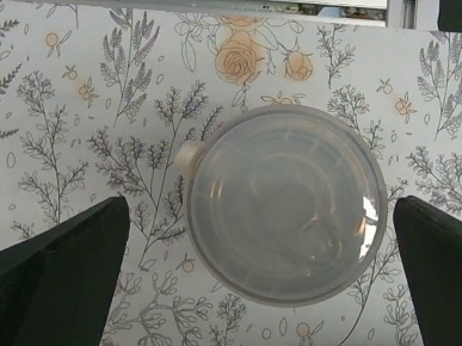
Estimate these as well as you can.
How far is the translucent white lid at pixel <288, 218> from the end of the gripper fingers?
9 mm.
